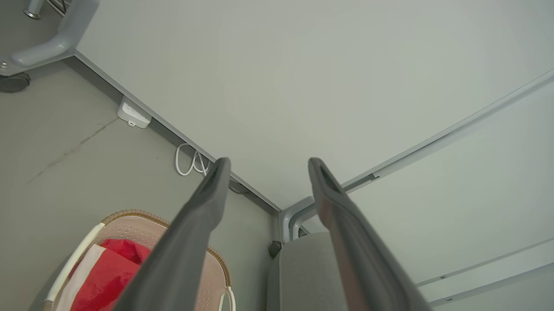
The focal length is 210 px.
**Is the seat at [303, 268] located more distant from the camera compared to the basket at [130, 218]? Yes or no?**
yes

**Is the clothing at [108, 272] located more distant from the camera compared to the spot at pixel [457, 169]? Yes or no?**
no

**Is the spot at pixel [125, 102] located more distant from the camera compared to the spot at pixel [417, 175]? Yes or no?**
no

**Is the spot at pixel [308, 36] located more distant from the camera compared to the spot at pixel [173, 107]? Yes or no?**
no

